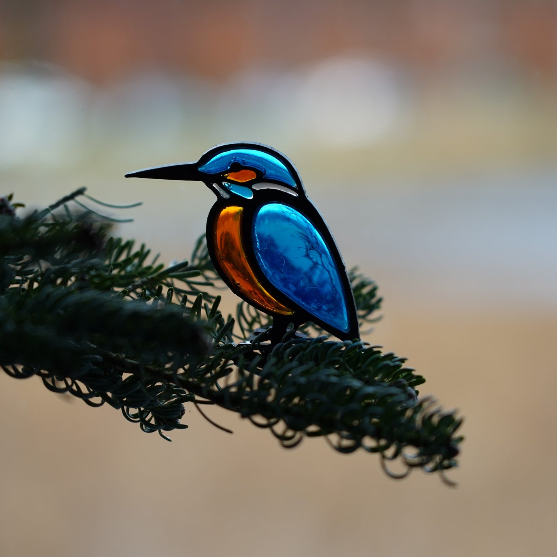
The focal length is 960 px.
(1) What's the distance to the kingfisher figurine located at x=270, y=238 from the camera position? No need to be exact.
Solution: 406 mm
